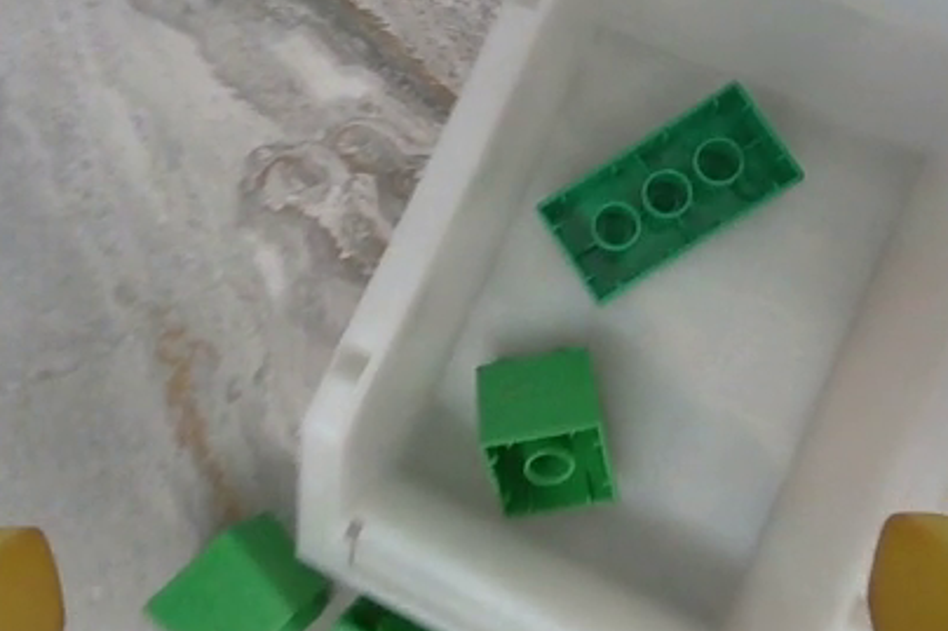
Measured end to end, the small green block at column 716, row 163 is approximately 6.3 cm.
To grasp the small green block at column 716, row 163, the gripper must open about 3.1 cm.
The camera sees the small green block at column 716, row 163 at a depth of 24.6 cm.
